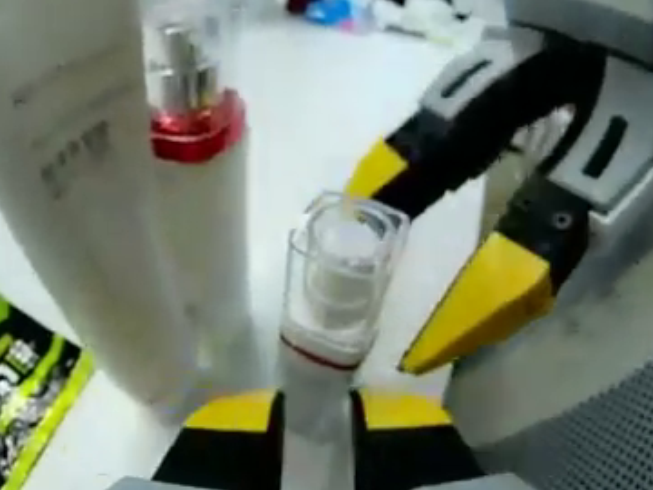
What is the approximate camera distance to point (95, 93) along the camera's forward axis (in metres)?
0.07

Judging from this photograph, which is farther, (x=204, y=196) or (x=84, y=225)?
(x=204, y=196)

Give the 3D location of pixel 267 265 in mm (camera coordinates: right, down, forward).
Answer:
(-37, 13, 243)

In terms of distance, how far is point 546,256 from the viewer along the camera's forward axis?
0.09m

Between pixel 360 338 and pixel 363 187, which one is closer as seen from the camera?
pixel 360 338

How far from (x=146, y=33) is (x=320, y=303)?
86 millimetres

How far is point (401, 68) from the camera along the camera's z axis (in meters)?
0.59

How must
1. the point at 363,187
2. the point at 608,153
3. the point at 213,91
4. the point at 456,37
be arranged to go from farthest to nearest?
1. the point at 456,37
2. the point at 363,187
3. the point at 213,91
4. the point at 608,153

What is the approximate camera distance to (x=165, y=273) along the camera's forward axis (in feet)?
0.40

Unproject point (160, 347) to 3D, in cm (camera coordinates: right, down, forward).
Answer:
(-5.9, 3.7, 12.5)

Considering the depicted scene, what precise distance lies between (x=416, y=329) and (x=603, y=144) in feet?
0.51

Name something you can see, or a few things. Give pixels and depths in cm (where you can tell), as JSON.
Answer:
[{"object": "small bottle", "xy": [332, 298]}, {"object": "pump bottle", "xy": [200, 187], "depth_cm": 11.8}]

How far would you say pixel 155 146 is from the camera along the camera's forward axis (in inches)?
4.14

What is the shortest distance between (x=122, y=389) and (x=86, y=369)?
6.0cm

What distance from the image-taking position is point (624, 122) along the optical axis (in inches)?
3.45

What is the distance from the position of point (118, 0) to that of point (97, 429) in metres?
0.18

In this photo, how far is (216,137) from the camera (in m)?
0.11

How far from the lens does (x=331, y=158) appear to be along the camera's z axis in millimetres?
346
